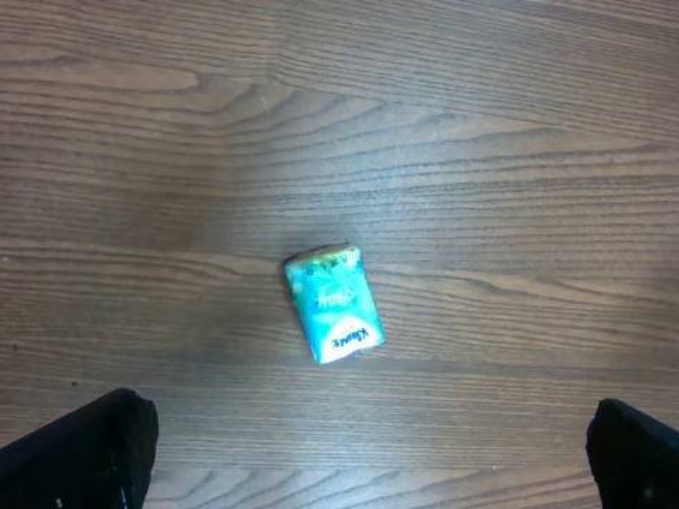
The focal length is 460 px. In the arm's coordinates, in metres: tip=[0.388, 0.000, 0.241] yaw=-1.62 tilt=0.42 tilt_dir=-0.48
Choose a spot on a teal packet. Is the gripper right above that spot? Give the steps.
Teal packet: at (327, 276)
Where the gripper would land: (306, 282)
Gap right in the picture ≈ 0.014 m
Gap up in the picture ≈ 0.005 m
Picture right, in the arm's axes = (cos(yaw), sin(yaw)) = (cos(-1.62), sin(-1.62)) = (-0.049, -0.999)
Picture up, in the arm's axes = (-sin(yaw), cos(yaw)) = (0.999, -0.049)
Move = gap right × picture right + gap up × picture up = 0.014 × (-0.049, -0.999) + 0.005 × (0.999, -0.049) = (0.004, -0.014) m
Goal = tip + move = (0.388, 0.000) + (0.004, -0.014) = (0.392, -0.014) m
Distance to move = √(0.004² + (-0.014)²) = 0.015 m
Lined up (within 0.02 m)? 0.015 < 0.02, so yes
